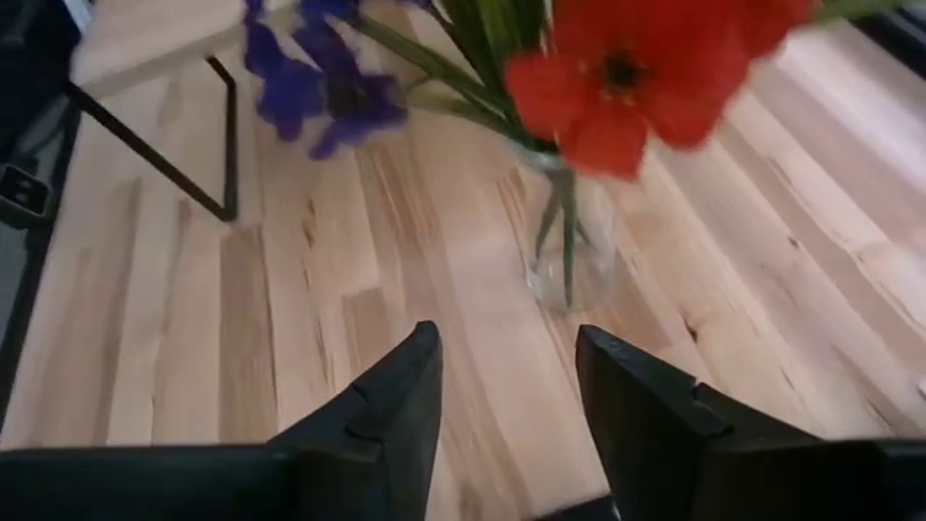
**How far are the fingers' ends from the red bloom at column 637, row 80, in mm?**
60 mm

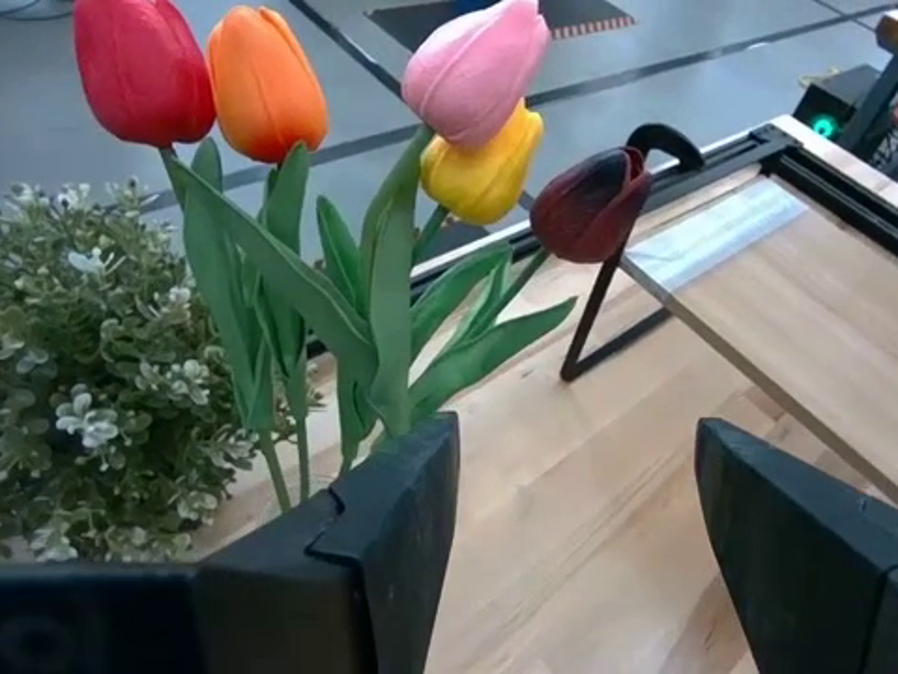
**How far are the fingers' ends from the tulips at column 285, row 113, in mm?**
142 mm

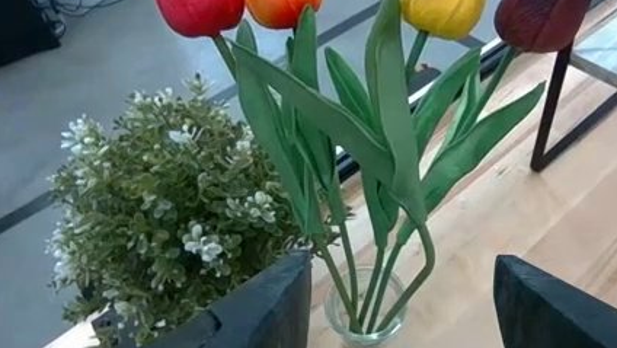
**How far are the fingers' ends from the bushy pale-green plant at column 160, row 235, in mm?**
189 mm

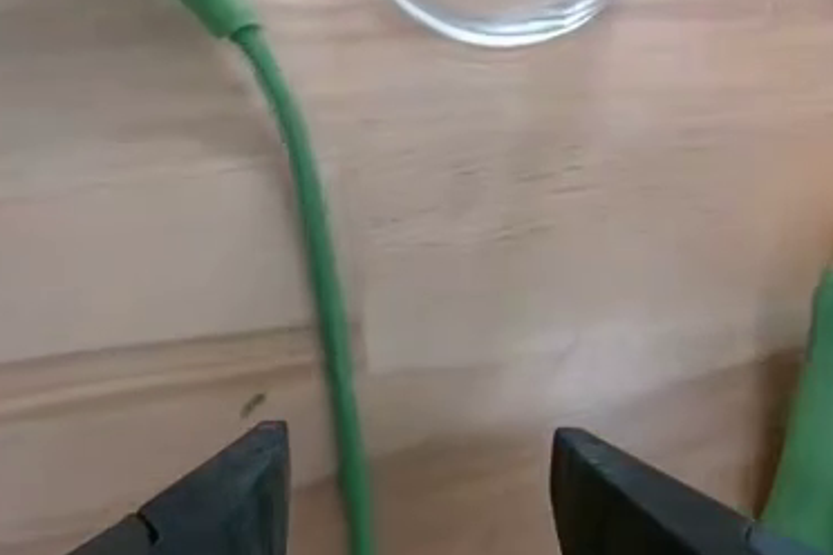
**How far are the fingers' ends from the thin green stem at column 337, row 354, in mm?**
37 mm

